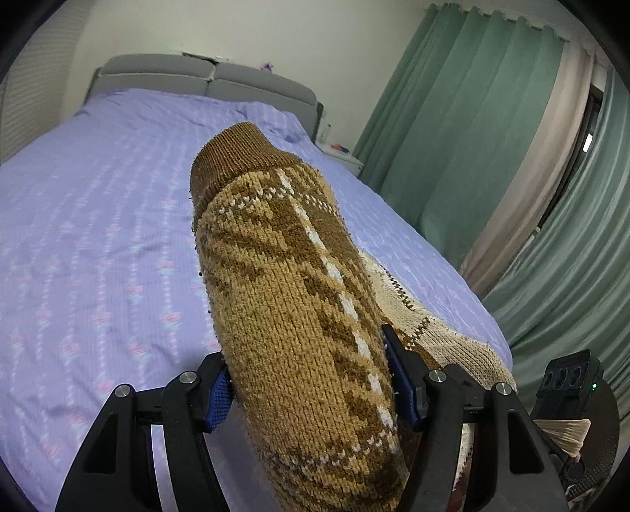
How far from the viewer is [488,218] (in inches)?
47.25

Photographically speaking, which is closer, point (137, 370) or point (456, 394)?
point (456, 394)

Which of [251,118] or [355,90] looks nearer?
[251,118]

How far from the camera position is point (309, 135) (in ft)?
5.528

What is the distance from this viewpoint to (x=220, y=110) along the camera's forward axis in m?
1.075

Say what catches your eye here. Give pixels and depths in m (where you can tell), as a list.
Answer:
- grey headboard (204, 78): 1.124 m
- lilac patterned sheet (102, 244)

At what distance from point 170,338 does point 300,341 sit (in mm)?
245

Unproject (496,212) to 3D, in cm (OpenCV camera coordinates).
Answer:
(113.4, -33.6, 115.7)

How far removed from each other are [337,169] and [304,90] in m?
1.023

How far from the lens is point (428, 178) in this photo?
1527mm

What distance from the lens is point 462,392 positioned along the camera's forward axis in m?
0.061

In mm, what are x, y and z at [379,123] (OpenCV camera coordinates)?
(599, -1301, 1860)

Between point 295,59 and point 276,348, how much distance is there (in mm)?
2165

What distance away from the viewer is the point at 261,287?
0.075 metres

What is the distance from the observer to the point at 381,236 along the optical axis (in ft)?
2.286

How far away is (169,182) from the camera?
45.7cm

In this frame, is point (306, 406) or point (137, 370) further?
point (137, 370)
